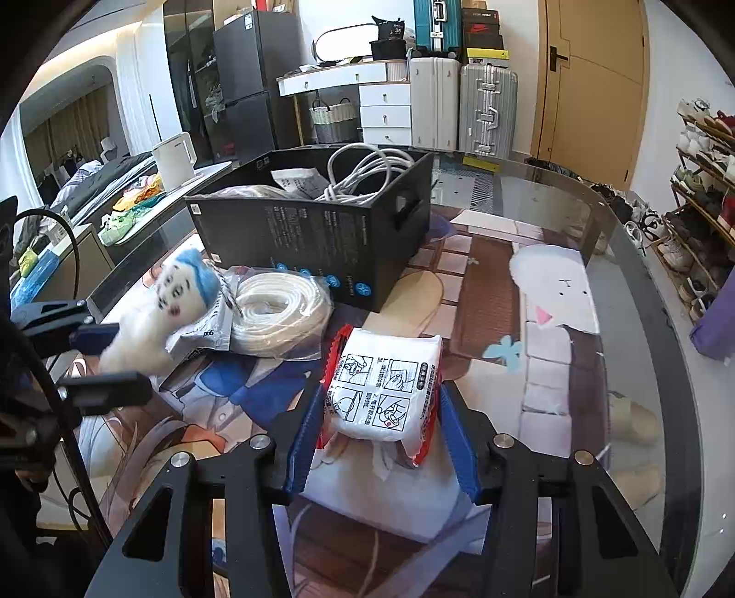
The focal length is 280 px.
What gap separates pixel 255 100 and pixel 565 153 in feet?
8.14

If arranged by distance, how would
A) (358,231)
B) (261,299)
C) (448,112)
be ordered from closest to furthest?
(358,231), (261,299), (448,112)

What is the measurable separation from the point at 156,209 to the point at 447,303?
105.5 cm

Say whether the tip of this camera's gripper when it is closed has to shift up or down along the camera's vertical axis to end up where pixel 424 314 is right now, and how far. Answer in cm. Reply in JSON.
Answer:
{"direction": "up", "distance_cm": 3.9}

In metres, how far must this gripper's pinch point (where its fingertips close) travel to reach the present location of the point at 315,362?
0.05

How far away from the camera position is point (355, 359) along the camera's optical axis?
0.13 meters

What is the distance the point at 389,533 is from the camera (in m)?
0.10

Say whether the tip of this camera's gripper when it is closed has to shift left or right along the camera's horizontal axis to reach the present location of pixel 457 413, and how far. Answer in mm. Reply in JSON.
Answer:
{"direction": "right", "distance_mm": 25}

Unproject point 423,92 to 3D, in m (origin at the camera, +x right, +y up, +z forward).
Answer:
(0.259, 1.391, 1.310)

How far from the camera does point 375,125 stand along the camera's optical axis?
1.60 meters

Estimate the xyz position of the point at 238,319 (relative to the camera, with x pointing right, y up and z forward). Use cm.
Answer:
(-8.8, -0.1, 15.8)

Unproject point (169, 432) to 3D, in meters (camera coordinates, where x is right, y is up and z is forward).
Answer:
(-0.130, -0.070, 0.125)

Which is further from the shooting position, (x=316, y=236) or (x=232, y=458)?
(x=316, y=236)

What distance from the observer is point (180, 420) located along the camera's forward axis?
131 millimetres

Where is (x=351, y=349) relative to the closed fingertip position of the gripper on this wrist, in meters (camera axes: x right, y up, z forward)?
(-0.015, 0.022, 0.001)

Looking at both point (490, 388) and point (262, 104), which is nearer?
point (490, 388)

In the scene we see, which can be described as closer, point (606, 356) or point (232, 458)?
point (232, 458)

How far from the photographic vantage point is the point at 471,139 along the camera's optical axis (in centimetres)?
145.0

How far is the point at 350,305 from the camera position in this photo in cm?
18.8

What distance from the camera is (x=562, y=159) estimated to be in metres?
1.64

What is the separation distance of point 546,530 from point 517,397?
7.6 centimetres

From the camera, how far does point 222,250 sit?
208mm

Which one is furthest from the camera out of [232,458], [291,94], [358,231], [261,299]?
[291,94]

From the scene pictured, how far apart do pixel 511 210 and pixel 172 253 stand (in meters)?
0.42

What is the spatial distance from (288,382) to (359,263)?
79 mm

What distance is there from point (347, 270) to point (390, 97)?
6.159ft

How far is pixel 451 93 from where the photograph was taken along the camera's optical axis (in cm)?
126.0
